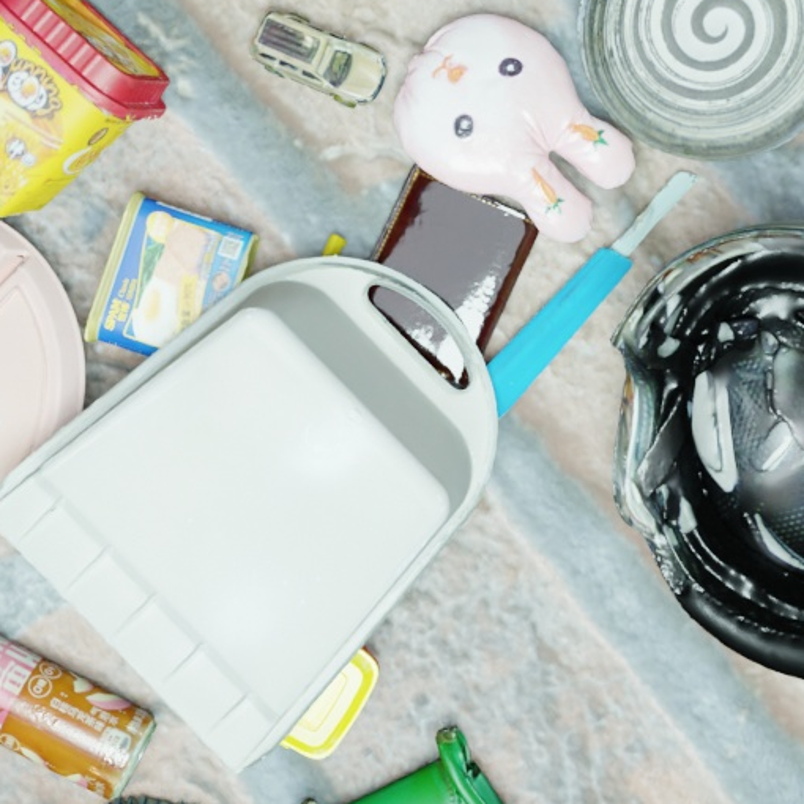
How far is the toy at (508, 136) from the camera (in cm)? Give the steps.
Opposite edges: (430, 36), (624, 184)
Real span ~ 15.8 cm
Apparent span = sqrt((624 - 430)**2 + (184 - 36)**2) = 244 px
Focal length ~ 1450 px
Distance = focal length * real span / apparent span = 1450 * 15.8 / 244 = 93.9 cm
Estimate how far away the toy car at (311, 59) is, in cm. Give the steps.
Opposite edges: (256, 31), (383, 88)
Real span ~ 9.1 cm
Apparent span = sqrt((383 - 256)**2 + (88 - 31)**2) = 139 px
Distance = focal length * real span / apparent span = 1450 * 9.1 / 139 = 94.9 cm
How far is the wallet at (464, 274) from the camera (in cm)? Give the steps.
Opposite edges: (510, 206), (434, 367)
Real span ~ 11.7 cm
Apparent span = sqrt((510 - 434)**2 + (367 - 206)**2) = 178 px
Distance = focal length * real span / apparent span = 1450 * 11.7 / 178 = 95.3 cm
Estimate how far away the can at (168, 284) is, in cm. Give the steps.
Opposite edges: (194, 213), (144, 356)
Real span ~ 9.8 cm
Apparent span = sqrt((194 - 144)**2 + (356 - 213)**2) = 151 px
Distance = focal length * real span / apparent span = 1450 * 9.8 / 151 = 94.1 cm
